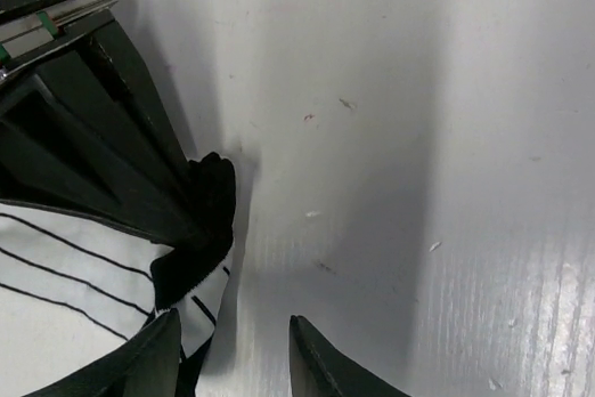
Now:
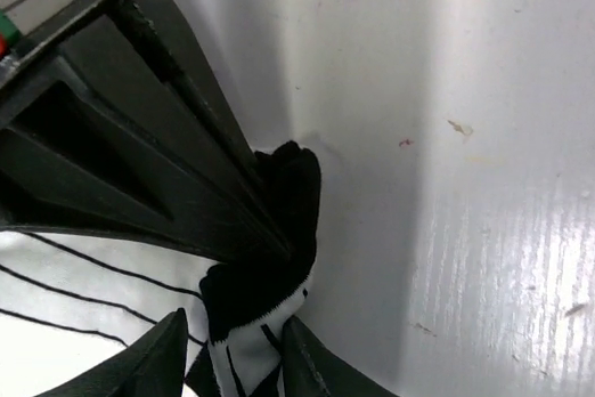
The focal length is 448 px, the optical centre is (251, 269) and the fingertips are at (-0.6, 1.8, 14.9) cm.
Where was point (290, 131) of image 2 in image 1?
[219, 119]
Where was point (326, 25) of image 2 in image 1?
[253, 30]
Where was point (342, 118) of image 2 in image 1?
[262, 102]
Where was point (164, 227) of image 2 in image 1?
[115, 211]
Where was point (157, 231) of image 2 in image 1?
[110, 213]
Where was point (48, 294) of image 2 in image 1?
[30, 269]
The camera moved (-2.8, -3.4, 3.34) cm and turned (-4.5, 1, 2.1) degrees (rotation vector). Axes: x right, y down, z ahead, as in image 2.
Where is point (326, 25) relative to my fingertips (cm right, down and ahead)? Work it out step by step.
Match in image 1: (253, 30)
Lens distortion: small
With the camera's turn undone = (253, 30) rotated by (4.5, -1, -2.1) degrees = (235, -17)
Disparity in x = 235 − 326 = -91 px
Pixels from centre = 235 − 251 = -16 px
Depth = (focal length × move right − pixels from centre × move ahead) / disparity = (448 × (-2.8) − (-16) × 3.34) / (-91) = (-1254.4 − (-53.44)) / (-91) = -1200.96 / (-91) = 13.2 cm
Right of the camera = (x − centre x) × depth / focal length = (326 − 251) × 13.2 / 448 = 2.2 cm
Down from the camera = (y − centre y) × depth / focal length = (25 − 269) × 13.2 / 448 = -7.2 cm
From the fingertips = (right, down, depth) − fingertips = (2.2, -7.2, 13.2) − (-0.6, 1.8, 14.9) = (2.8, -9.0, -1.7) cm
Between the fingers? no
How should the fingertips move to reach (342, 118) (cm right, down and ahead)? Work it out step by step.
Match in image 1: (262, 102)
Lens distortion: small
With the camera's turn undone = (262, 102) rotated by (4.5, -1, -2.1) degrees = (247, 61)
Disparity in x = 247 − 342 = -95 px
Pixels from centre = 247 − 251 = -4 px
Depth = (focal length × move right − pixels from centre × move ahead) / disparity = (448 × (-2.8) − (-4) × 3.34) / (-95) = (-1254.4 − (-13.36)) / (-95) = -1241.04 / (-95) = 13.1 cm
Right of the camera = (x − centre x) × depth / focal length = (342 − 251) × 13.1 / 448 = 2.7 cm
Down from the camera = (y − centre y) × depth / focal length = (118 − 269) × 13.1 / 448 = -4.4 cm
From the fingertips = (right, down, depth) − fingertips = (2.7, -4.4, 13.1) − (-0.6, 1.8, 14.9) = (3.3, -6.2, -1.8) cm
Between the fingers? no
